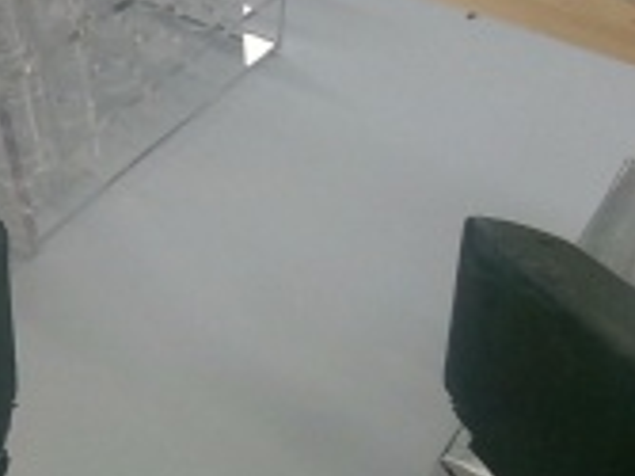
<question>Depth of the surface at (173, 161) from the viewer (mm)? No need to be exact.</question>
<answer>310 millimeters</answer>
<question>Depth of the surface at (112, 89) from the viewer (mm)? No need to be exact.</question>
<answer>286 millimeters</answer>
<question>Depth of the surface at (458, 59) from the viewer (mm)? No need to be exact.</question>
<answer>374 millimeters</answer>
